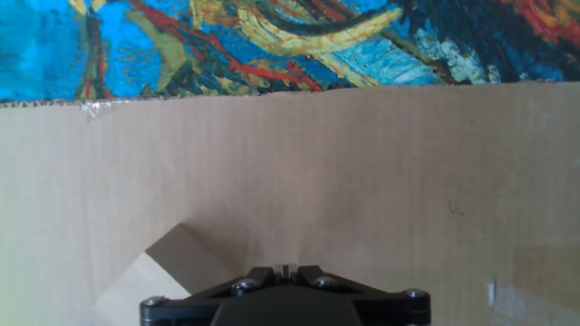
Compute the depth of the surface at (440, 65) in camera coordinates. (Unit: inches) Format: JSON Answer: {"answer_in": 10.5}
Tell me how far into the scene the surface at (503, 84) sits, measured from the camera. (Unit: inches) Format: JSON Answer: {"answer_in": 10.4}
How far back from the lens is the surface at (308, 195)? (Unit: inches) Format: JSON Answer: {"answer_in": 10.7}
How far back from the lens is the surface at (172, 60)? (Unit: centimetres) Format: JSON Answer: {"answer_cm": 27.1}
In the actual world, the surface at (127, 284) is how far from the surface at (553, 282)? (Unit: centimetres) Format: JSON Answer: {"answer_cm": 26.8}
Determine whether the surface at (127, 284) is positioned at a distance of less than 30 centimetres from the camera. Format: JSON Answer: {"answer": true}
